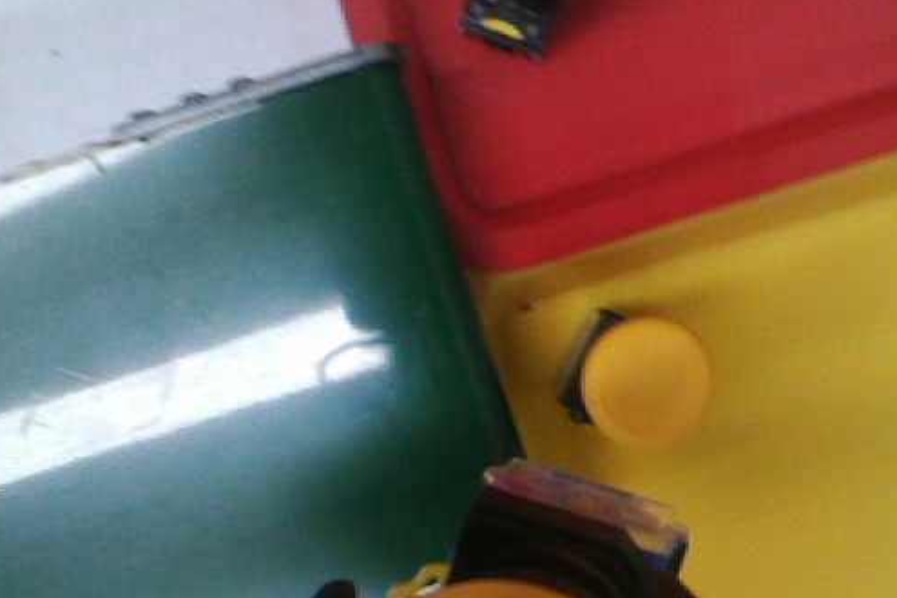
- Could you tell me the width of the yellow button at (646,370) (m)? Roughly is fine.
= 0.04
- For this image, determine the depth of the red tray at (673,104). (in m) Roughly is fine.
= 0.32
